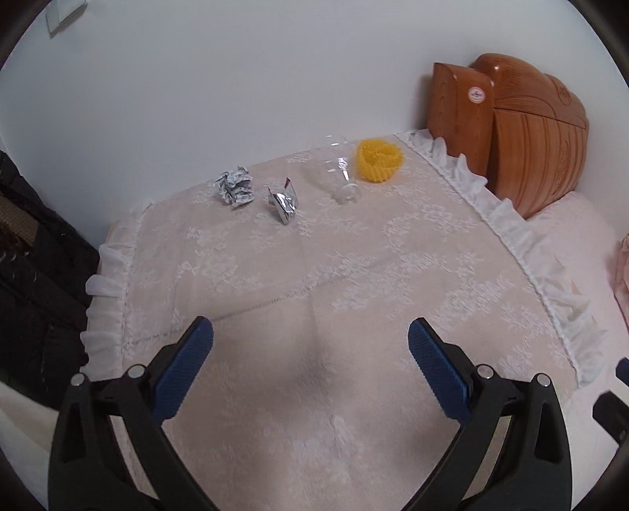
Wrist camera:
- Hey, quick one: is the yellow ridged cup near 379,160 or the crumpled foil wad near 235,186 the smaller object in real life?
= crumpled foil wad
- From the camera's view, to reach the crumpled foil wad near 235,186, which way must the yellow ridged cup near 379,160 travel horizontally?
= left
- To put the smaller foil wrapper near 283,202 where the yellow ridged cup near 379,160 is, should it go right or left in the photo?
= right
